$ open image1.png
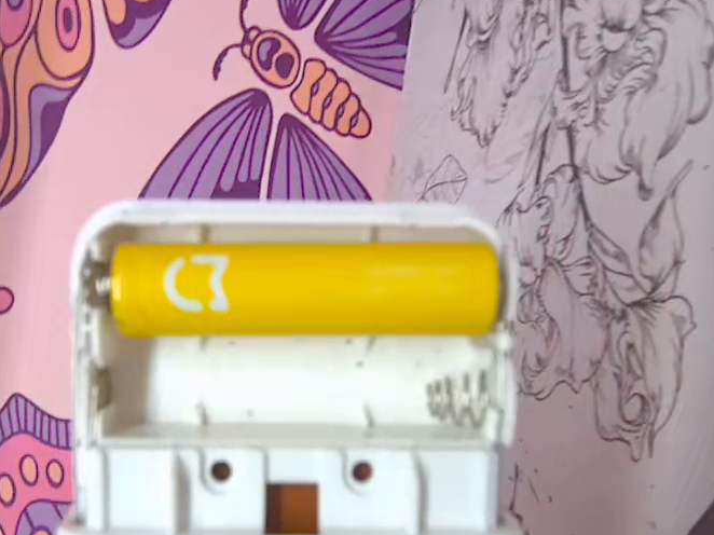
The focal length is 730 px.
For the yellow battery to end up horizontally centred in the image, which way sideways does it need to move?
right
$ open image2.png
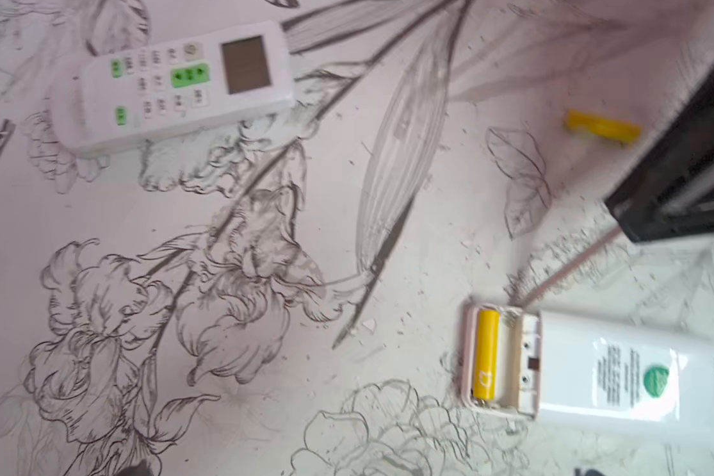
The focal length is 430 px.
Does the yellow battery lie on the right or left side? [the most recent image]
right
